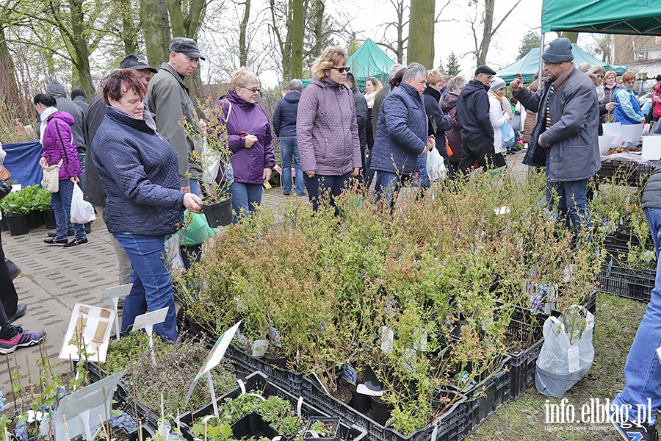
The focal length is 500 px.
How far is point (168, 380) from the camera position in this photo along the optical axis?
241cm

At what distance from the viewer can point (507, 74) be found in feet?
59.7

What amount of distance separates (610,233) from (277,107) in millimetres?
5100

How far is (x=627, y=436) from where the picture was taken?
222 centimetres

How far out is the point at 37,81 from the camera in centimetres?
1250

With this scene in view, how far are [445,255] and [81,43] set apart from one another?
53.1 feet

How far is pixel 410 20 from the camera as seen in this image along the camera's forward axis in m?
7.73

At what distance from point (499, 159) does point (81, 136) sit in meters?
5.50

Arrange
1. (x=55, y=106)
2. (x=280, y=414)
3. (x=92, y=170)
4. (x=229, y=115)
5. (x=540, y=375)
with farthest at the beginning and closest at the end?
(x=55, y=106) → (x=229, y=115) → (x=92, y=170) → (x=540, y=375) → (x=280, y=414)

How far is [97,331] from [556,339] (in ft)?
7.98

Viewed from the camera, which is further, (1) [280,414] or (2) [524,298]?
(2) [524,298]

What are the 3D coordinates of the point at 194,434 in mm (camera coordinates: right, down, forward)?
(-544, 852, 1980)

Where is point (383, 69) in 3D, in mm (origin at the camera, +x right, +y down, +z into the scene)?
(1922, -5523, 18156)

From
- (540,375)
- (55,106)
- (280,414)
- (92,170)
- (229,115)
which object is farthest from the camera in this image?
(55,106)

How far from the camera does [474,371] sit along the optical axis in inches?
86.7

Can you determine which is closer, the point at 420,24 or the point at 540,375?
the point at 540,375

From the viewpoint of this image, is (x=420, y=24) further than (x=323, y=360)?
Yes

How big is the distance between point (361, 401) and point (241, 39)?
18.9 metres

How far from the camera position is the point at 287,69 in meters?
16.1

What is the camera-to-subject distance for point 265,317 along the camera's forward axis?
2721 mm

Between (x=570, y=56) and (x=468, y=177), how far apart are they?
1425mm

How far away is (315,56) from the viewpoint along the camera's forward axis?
19312mm

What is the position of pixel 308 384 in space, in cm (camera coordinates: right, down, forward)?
(-11, 83, 250)
